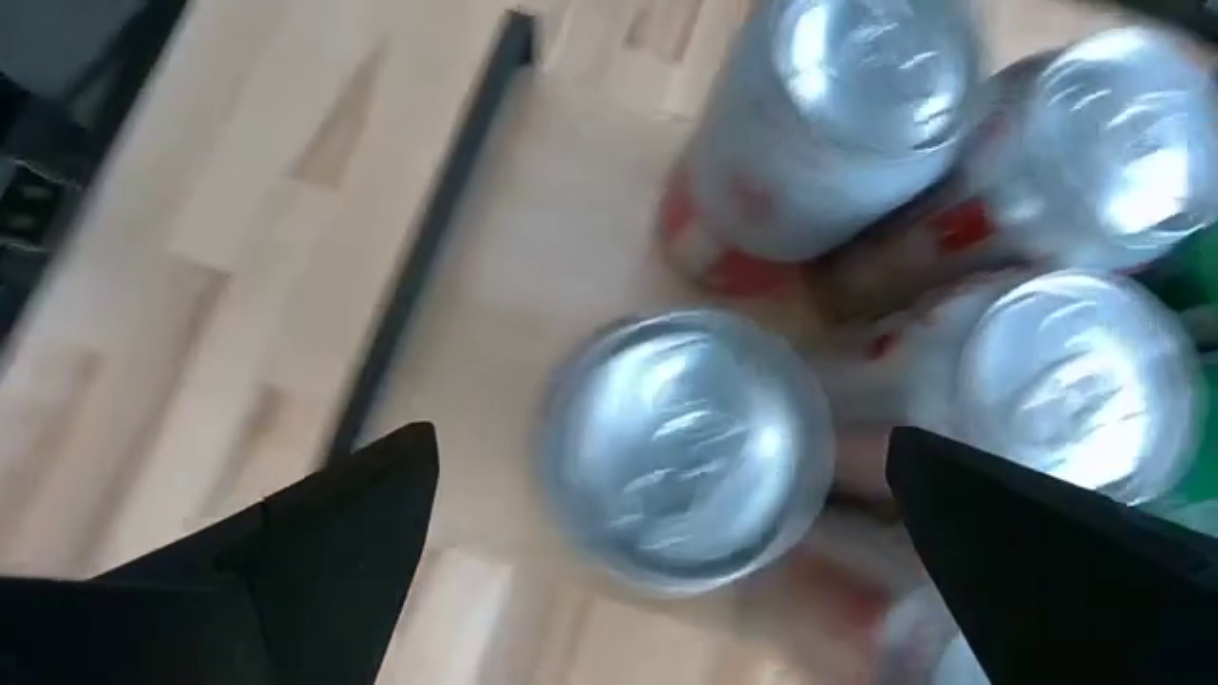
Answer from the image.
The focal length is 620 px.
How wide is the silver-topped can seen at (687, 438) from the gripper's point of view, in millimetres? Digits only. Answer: 61
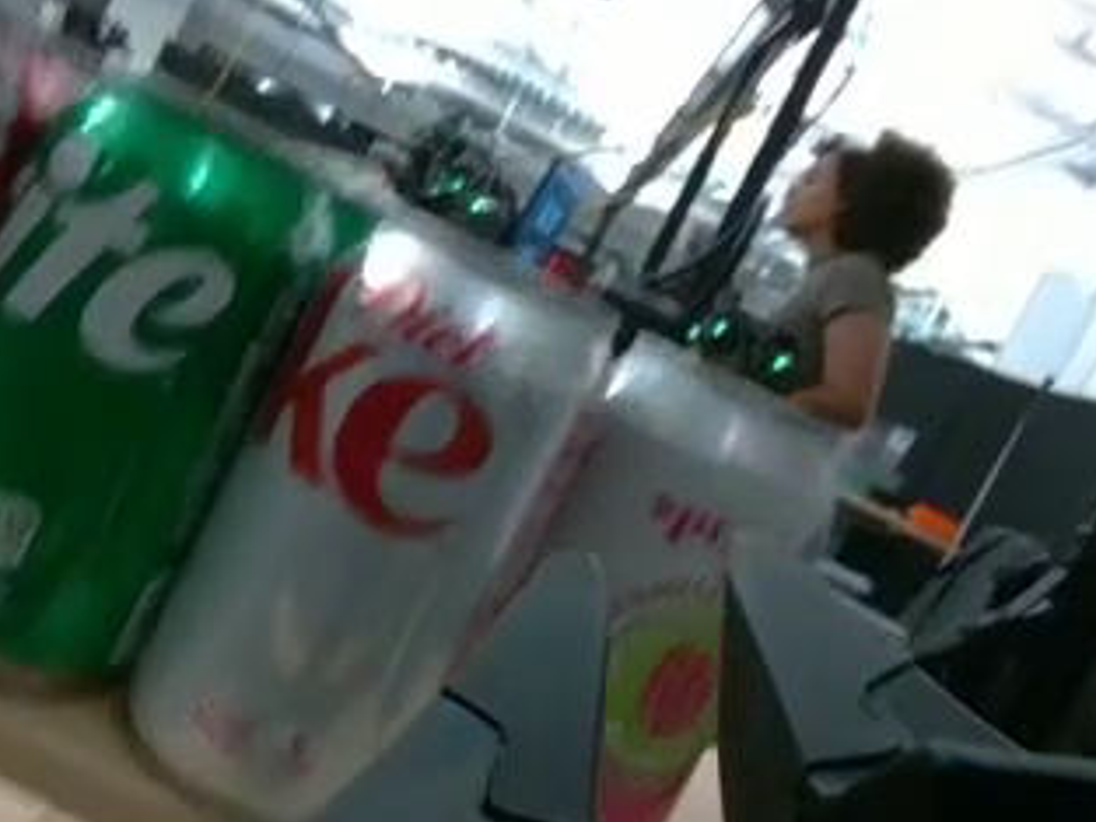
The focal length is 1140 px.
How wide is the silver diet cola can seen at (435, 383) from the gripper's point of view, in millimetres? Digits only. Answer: 55
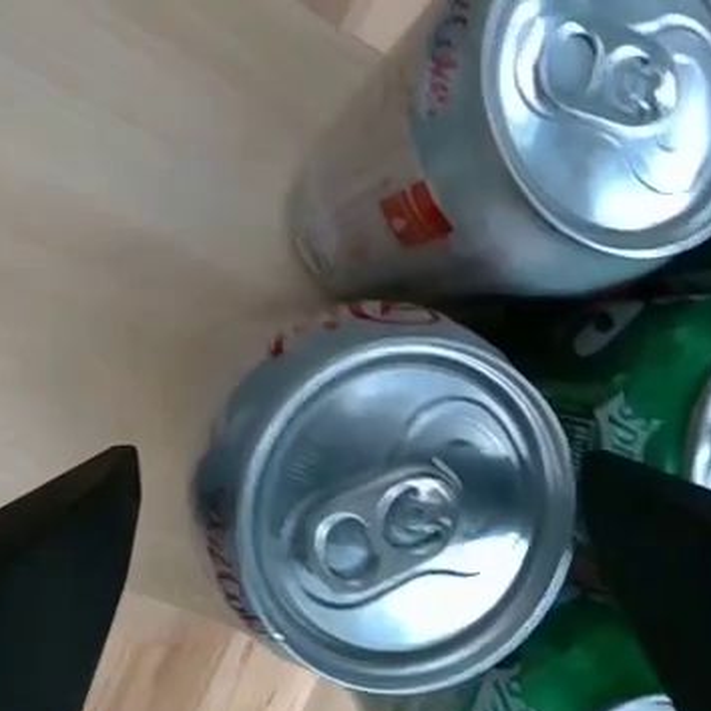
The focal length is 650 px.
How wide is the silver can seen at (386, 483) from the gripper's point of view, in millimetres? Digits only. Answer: 61
